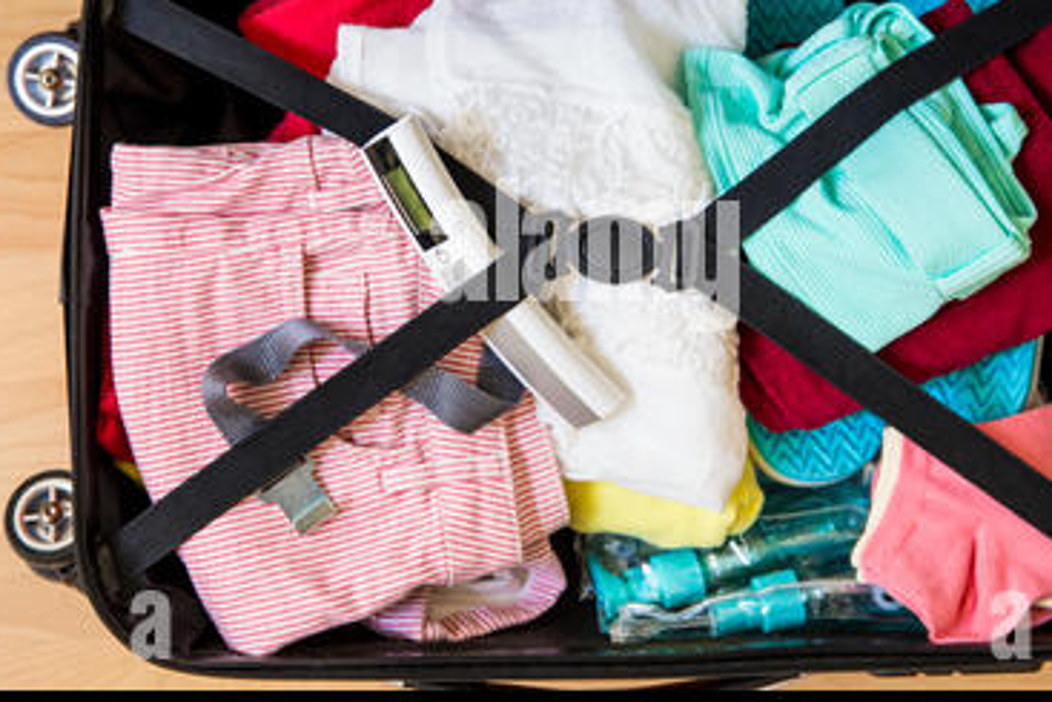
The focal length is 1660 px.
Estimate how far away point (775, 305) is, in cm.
80.7
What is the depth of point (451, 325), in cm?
80.2
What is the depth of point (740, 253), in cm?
81.8
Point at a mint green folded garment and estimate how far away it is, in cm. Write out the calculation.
Pixel: (881, 190)
Edge pixels: (689, 50), (990, 282)
Apparent size = sqrt((990 - 689)^2 + (282 - 50)^2) = 380 px
Actual size ≈ 18.5 cm
Distance from the camera = focal length * actual size / apparent size = 1660 * 18.5 / 380 = 80.8 cm
